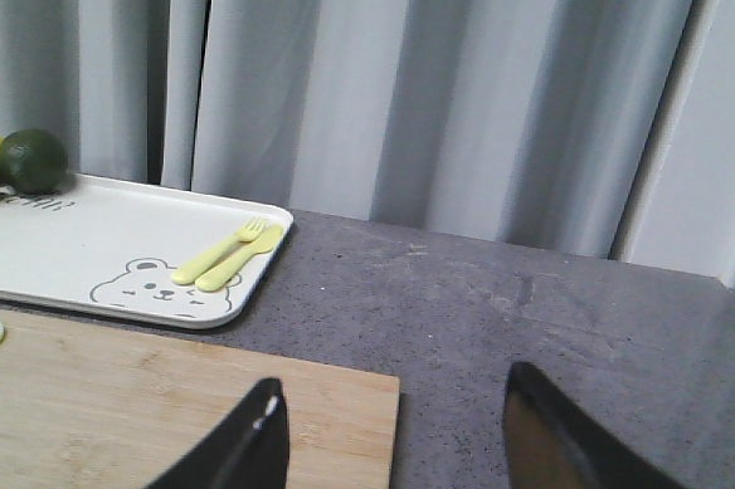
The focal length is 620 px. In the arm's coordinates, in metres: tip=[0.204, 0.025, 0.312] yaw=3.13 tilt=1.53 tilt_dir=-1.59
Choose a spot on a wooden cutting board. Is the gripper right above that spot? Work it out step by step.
Wooden cutting board: pixel (97, 406)
Where the gripper would land: below the image
Error right in the image: about -0.164 m
Error up in the image: about 0.215 m
Image right, in the arm's axes = (cos(yaw), sin(yaw)) = (cos(3.13), sin(3.13)) = (-1.000, 0.012)
Image up, in the arm's axes = (-sin(yaw), cos(yaw)) = (-0.012, -1.000)
Move = error right * image right + error up * image up = -0.164 * (-1.000, 0.012) + 0.215 * (-0.012, -1.000) = (0.161, -0.217) m
Goal = tip + move = (0.204, 0.025) + (0.161, -0.217) = (0.365, -0.192) m
Length of the move = sqrt(0.161^2 + (-0.217)^2) = 0.270 m
Lined up (within 0.02 m)? 0.270 >= 0.02, so no
